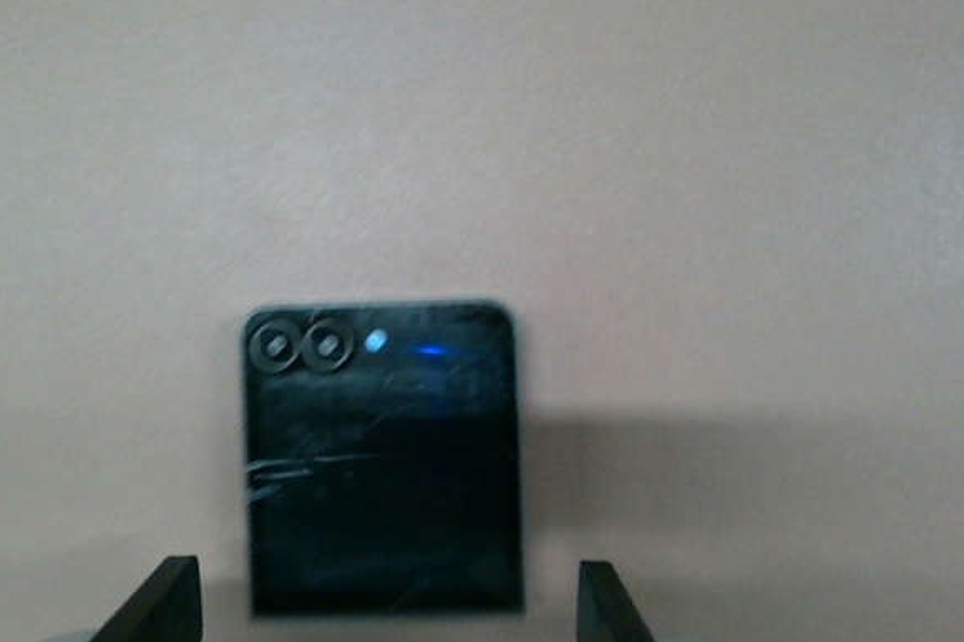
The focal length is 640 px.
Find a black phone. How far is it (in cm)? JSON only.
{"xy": [384, 476], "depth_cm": 16.8}
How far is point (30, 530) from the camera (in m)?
0.184
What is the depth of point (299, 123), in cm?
17.9
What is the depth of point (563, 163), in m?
0.177
